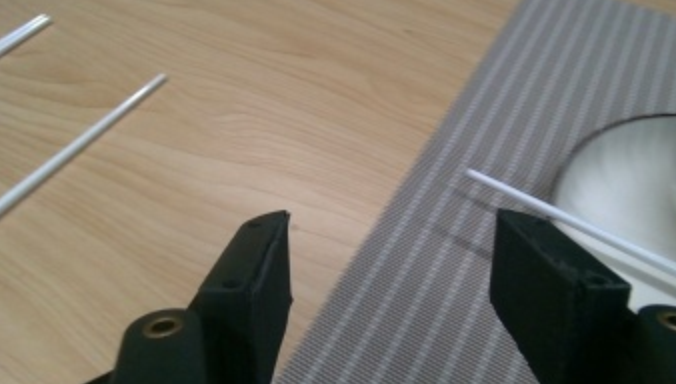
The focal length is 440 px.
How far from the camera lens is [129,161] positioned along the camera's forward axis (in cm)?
25.5

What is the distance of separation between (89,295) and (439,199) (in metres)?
0.183

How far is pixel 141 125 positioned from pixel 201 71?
0.185 feet

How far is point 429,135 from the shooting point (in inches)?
10.48

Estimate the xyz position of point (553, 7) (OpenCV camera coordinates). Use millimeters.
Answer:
(171, -147, 343)

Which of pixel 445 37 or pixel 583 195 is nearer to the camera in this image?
pixel 583 195

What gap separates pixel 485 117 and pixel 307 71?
122mm

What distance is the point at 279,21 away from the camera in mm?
330

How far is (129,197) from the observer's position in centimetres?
24.1

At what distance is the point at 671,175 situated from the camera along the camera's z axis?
0.198m

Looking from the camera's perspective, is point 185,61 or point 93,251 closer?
point 93,251

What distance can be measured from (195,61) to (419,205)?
185mm

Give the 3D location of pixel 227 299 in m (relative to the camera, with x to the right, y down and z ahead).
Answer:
(-0.017, 0.017, 0.068)

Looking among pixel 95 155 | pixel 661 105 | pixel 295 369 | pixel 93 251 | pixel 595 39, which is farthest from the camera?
pixel 595 39

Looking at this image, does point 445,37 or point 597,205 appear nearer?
point 597,205

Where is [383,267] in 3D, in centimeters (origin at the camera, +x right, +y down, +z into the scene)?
(2.3, 3.8, 21.5)

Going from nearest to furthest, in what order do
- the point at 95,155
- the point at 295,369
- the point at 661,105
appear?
the point at 295,369 < the point at 95,155 < the point at 661,105

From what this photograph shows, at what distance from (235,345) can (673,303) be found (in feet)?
0.730

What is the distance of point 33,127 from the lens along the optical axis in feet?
0.887

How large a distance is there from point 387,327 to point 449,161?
0.351 feet

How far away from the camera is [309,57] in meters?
0.307

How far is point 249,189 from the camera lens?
0.243 meters

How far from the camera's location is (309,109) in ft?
0.914
